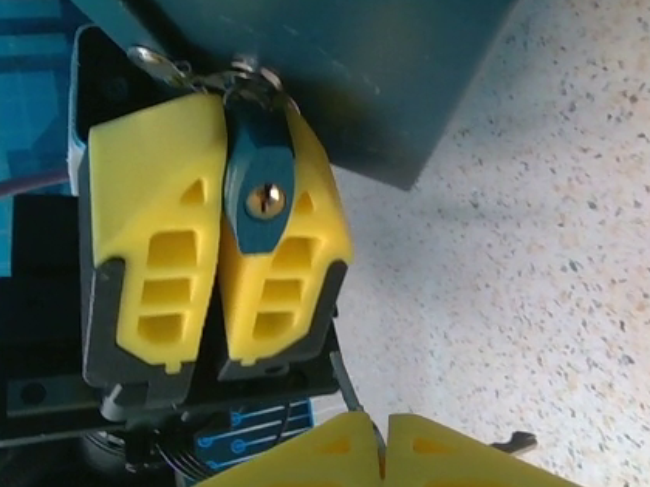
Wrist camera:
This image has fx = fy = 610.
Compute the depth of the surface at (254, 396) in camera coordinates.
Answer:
7.0 inches
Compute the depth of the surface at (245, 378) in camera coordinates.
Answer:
6.6 inches
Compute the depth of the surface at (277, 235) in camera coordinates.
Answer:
5.1 inches
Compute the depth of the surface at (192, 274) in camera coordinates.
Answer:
5.4 inches
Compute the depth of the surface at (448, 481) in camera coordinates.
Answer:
2.8 inches
